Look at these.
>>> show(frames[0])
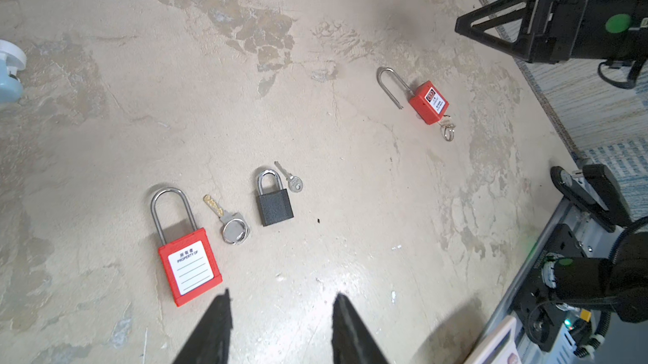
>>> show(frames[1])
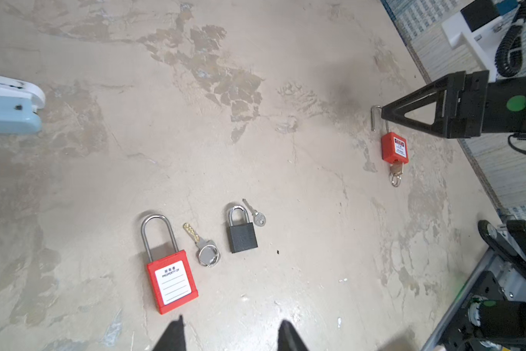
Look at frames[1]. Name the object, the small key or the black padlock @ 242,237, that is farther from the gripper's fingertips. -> The small key
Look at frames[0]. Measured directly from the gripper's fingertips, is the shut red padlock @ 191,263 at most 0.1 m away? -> No
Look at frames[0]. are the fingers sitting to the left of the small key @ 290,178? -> Yes
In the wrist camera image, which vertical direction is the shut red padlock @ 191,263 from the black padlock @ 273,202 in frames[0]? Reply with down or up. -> Down
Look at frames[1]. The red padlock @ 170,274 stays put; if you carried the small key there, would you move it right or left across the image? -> Left
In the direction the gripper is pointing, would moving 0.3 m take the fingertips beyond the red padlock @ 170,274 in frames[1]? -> Yes
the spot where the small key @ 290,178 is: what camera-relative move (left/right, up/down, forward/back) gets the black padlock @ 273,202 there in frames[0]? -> 0.017 m right, 0.019 m up, 0.027 m forward
